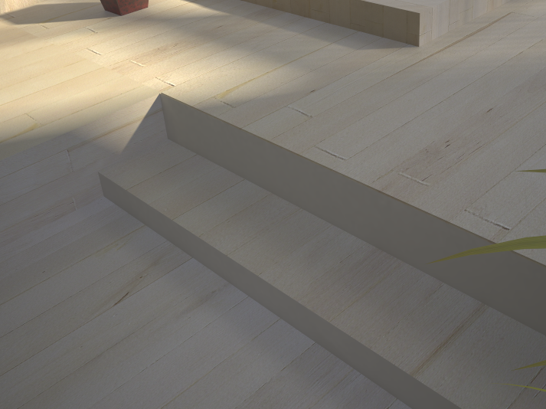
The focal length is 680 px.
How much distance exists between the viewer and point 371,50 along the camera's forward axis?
237cm

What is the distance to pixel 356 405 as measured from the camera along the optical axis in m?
1.46

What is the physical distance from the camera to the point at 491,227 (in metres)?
1.48

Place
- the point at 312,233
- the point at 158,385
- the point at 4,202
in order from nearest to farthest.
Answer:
the point at 158,385
the point at 312,233
the point at 4,202

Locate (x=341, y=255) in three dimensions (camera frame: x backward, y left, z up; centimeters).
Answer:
(-172, -17, -13)

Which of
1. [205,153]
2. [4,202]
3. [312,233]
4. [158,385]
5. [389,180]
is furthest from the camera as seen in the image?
[205,153]

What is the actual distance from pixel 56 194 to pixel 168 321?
632 millimetres

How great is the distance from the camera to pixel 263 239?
1.80 meters

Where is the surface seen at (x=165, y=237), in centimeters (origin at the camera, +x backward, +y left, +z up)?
(-199, 31, -9)

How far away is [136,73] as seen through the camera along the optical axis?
93.1 inches

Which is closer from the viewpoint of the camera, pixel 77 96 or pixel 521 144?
pixel 521 144

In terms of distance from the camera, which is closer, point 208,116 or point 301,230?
point 301,230

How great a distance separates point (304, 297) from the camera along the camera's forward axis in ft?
5.27

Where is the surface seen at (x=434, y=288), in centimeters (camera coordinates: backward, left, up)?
(-159, -37, -19)

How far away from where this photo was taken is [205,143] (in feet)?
6.98

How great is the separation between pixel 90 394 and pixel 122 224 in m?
0.64

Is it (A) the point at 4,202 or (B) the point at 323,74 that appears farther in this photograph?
(B) the point at 323,74

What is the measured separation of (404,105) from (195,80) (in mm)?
723

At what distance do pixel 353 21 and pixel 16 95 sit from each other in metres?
1.24

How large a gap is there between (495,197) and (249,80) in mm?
974

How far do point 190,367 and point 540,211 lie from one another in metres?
0.86

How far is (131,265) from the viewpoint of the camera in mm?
1909

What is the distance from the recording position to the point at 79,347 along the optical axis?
167cm
